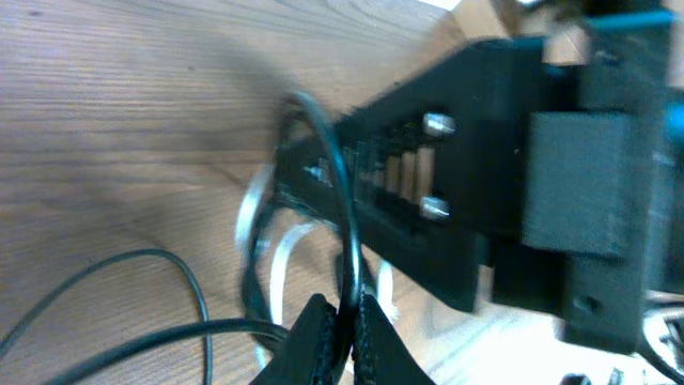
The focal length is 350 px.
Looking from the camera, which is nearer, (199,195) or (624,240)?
(624,240)

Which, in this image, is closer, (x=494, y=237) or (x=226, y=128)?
(x=494, y=237)

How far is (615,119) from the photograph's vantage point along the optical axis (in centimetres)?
6.3

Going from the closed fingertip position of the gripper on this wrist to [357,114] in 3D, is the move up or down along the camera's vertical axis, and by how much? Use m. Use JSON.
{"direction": "up", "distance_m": 0.057}

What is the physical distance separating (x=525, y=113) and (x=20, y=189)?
0.293 m

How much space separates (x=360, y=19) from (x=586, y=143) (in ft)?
1.928

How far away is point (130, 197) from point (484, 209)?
0.266 m

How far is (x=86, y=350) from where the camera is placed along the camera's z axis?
0.210m

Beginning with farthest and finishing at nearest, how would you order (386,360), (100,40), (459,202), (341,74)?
(341,74)
(100,40)
(459,202)
(386,360)

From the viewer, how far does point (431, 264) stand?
0.089 metres

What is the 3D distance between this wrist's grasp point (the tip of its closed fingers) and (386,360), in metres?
0.035

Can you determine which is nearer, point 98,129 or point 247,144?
point 98,129

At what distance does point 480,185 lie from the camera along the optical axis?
0.258 feet

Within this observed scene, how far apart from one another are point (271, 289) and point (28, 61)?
0.257 metres

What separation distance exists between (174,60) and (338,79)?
0.687 feet

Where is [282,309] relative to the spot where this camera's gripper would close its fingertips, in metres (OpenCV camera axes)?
(-0.051, 0.064, 0.196)

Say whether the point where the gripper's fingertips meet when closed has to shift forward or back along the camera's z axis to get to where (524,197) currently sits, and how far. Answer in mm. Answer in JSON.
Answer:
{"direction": "back", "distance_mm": 21}

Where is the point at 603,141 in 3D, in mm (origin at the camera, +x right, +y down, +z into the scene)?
(48, -10, 64)

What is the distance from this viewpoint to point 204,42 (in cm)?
36.7

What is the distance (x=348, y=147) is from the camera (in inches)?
4.33

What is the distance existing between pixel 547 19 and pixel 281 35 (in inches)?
15.55

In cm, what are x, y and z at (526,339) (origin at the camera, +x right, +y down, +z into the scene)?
(24.4, 19.7, 46.1)

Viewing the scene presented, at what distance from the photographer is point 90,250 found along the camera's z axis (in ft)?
0.762

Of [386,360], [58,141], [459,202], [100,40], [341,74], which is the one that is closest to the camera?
[386,360]

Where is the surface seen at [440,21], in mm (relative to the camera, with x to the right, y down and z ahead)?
(222, -394, 795)

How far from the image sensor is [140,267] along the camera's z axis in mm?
244

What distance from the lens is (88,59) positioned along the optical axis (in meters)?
0.287
